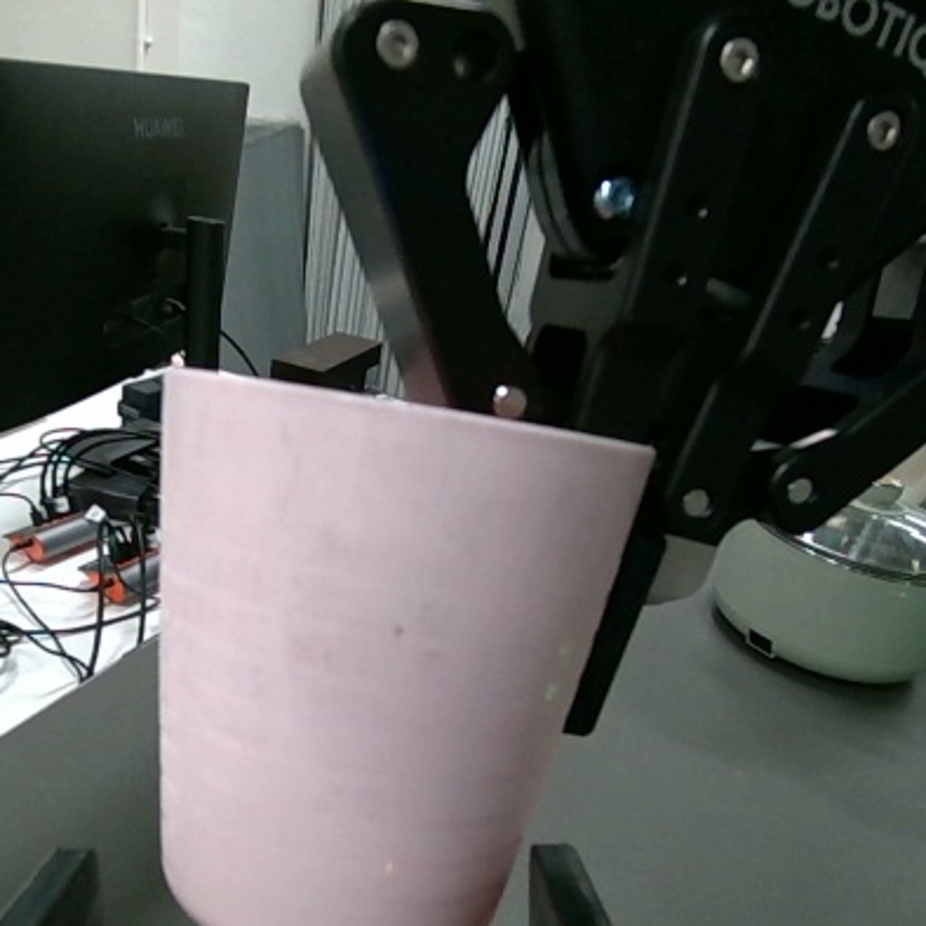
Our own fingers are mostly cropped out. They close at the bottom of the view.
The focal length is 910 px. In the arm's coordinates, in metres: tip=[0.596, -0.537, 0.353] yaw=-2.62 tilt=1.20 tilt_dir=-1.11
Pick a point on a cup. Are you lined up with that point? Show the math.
Cup: pixel (367, 685)
Going straight down, the gripper lands: below the picture
Error right in the picture ~ 0.000 m
Error up in the picture ~ -0.020 m (as if seen from straight overhead; perspective puts the point's pixel above the landing spot)
Picture right, in the arm's axes = (cos(yaw), sin(yaw)) = (cos(-2.62), sin(-2.62)) = (-0.867, -0.498)
Picture up, in the arm's axes = (-sin(yaw), cos(yaw)) = (0.498, -0.867)
Move = error right * picture right + error up * picture up = 0.000 * (-0.867, -0.498) + (-0.020) * (0.498, -0.867) = (-0.010, 0.017) m
New position = tip + move = (0.596, -0.537) + (-0.010, 0.017) = (0.586, -0.520) m
Length of the move = sqrt((-0.010)**2 + 0.017**2) = 0.01972 m
Lined up (within 0.02 m)? 0.01972 < 0.02, so yes
